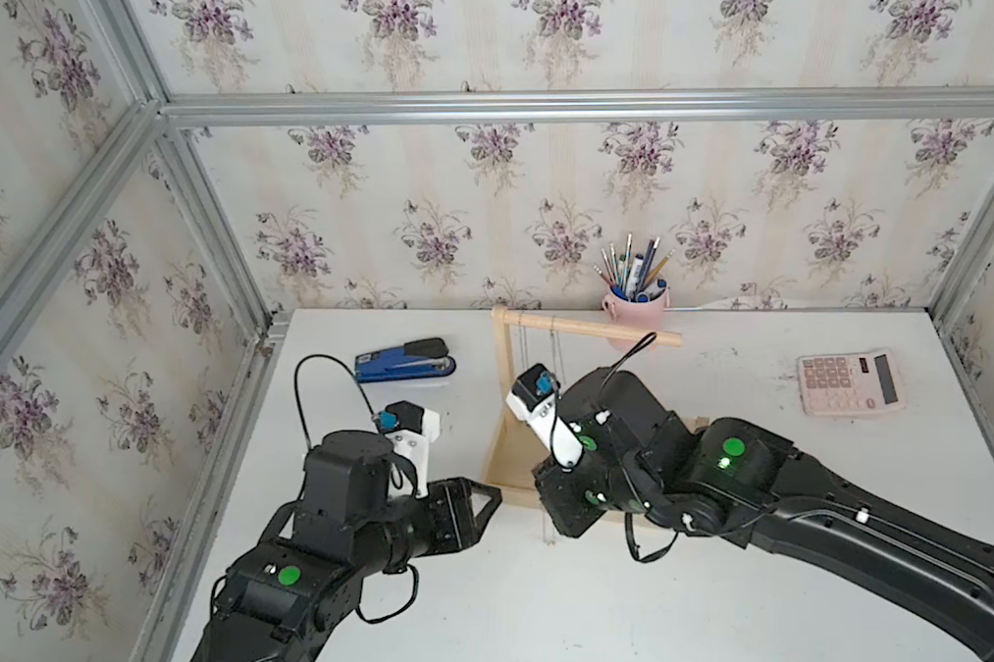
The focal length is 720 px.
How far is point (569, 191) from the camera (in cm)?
110.2
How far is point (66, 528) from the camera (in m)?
0.811
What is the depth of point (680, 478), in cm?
50.9
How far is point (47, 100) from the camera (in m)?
0.783
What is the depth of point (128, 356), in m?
0.924
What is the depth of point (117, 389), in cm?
90.5
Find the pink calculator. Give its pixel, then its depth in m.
(832, 385), 1.116 m
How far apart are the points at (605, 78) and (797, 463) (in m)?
0.671
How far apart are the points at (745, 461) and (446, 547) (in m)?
0.297
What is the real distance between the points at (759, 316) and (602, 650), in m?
0.657
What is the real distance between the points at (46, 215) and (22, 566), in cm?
37.3
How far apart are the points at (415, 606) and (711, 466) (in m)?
0.323
